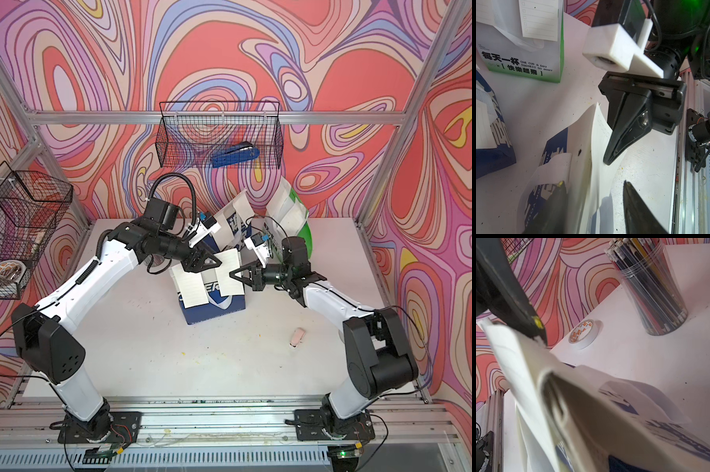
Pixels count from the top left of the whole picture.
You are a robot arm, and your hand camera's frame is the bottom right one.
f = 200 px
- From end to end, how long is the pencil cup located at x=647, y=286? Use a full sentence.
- Physically, the pencil cup located at x=647, y=286 is about 5.8 in in length.
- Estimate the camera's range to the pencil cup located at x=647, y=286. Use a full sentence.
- The camera sees the pencil cup located at x=647, y=286 at a depth of 13.7 in.
